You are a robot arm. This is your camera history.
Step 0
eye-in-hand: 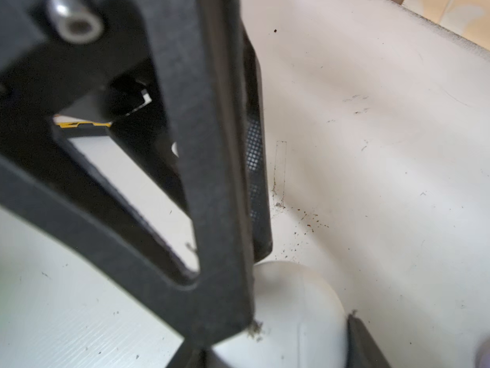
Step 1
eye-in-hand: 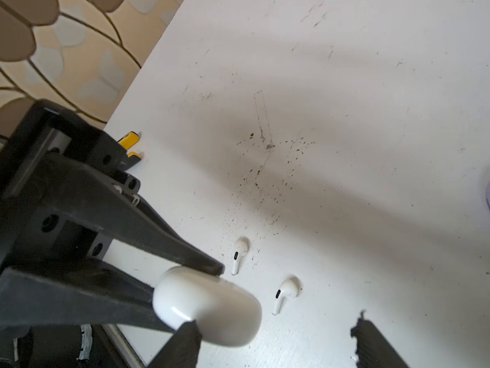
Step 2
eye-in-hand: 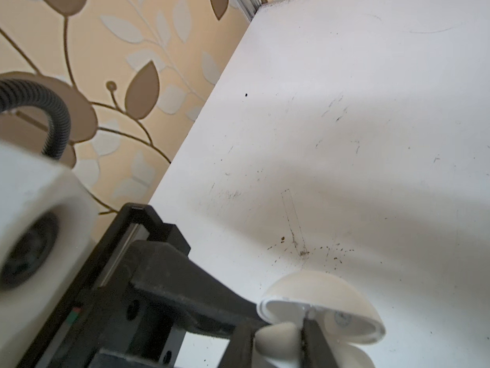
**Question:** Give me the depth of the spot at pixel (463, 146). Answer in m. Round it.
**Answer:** roughly 0.23 meters

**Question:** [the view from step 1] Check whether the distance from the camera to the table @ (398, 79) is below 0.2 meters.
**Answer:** no

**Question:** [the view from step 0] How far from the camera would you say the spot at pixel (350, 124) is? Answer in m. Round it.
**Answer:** roughly 0.33 meters

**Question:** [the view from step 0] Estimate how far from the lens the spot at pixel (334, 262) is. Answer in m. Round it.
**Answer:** roughly 0.24 meters

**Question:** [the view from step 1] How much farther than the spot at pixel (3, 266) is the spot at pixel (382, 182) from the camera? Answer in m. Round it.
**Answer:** roughly 0.11 meters

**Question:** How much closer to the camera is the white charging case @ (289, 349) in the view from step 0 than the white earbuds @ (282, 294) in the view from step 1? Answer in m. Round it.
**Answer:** 0.17 meters

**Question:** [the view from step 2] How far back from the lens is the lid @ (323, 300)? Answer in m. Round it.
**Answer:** roughly 0.10 meters

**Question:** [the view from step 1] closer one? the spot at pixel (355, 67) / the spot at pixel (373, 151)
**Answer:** the spot at pixel (373, 151)

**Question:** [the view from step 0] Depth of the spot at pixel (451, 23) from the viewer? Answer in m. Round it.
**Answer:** roughly 0.44 meters

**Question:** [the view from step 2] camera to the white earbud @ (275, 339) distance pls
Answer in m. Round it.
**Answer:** roughly 0.09 meters

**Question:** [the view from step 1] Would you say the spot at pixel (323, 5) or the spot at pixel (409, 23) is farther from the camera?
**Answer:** the spot at pixel (323, 5)

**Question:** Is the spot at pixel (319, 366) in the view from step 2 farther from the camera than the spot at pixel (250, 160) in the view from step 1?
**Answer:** no

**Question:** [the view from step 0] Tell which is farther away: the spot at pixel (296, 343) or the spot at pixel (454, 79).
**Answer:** the spot at pixel (454, 79)

